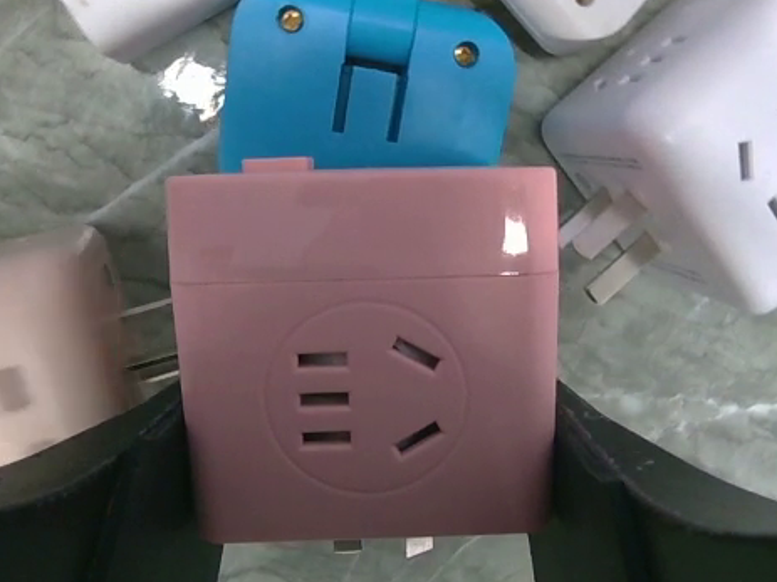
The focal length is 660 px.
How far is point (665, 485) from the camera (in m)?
0.079
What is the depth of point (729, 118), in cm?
12.7
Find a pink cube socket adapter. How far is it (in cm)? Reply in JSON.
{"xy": [363, 349], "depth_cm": 10.2}
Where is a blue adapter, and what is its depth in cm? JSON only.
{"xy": [363, 72], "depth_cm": 14.5}
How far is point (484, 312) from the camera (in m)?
0.102
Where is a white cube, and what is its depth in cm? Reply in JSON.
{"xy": [749, 156], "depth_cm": 12.9}
